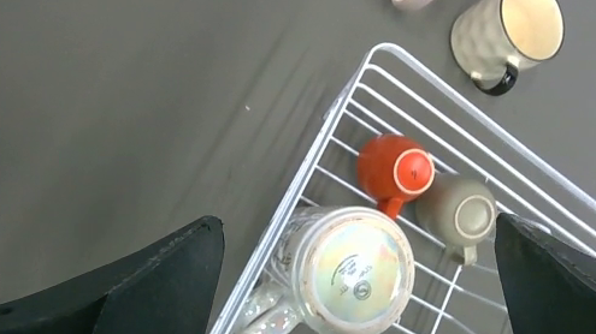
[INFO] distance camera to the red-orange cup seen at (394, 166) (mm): 388
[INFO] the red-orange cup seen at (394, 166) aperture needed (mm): 64
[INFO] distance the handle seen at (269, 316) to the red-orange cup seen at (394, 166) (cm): 15.8
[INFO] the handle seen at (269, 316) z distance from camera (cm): 29.6
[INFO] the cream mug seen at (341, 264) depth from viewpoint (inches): 11.6
